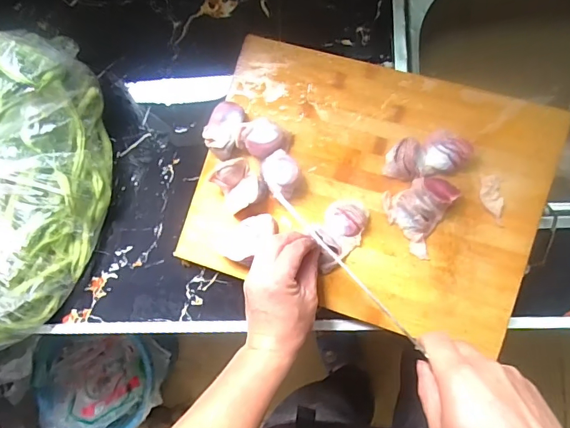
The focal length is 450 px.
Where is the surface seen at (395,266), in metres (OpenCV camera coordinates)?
(0.120, 0.057, 0.489)

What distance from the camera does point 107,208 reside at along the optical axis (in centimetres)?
53.3

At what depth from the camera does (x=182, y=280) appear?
1.776ft

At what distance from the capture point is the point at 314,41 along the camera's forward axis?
0.52 meters

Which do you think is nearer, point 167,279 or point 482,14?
point 167,279

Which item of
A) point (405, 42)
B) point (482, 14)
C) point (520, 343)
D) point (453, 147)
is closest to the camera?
point (453, 147)

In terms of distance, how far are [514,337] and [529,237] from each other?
87.8 centimetres

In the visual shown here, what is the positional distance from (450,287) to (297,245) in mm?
173

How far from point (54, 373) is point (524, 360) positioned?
1170 mm

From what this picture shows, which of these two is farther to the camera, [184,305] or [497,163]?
[184,305]

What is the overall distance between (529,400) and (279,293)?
8.40 inches

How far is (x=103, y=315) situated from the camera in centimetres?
55.5

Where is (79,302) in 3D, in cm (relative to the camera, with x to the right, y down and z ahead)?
(-25.5, 10.9, 55.6)

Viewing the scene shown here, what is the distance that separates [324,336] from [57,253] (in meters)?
0.84

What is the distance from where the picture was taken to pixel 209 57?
0.55 meters

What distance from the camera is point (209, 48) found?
546mm

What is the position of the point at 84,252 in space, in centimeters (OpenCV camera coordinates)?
(-23.8, 4.6, 53.3)

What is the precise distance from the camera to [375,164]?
499mm

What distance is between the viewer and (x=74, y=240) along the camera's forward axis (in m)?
0.54

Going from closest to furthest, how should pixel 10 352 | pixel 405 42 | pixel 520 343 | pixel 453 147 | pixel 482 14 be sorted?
pixel 453 147, pixel 405 42, pixel 482 14, pixel 10 352, pixel 520 343

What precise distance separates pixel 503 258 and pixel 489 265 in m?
0.02

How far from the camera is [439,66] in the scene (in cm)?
66.8

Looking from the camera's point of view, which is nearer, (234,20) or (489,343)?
(489,343)
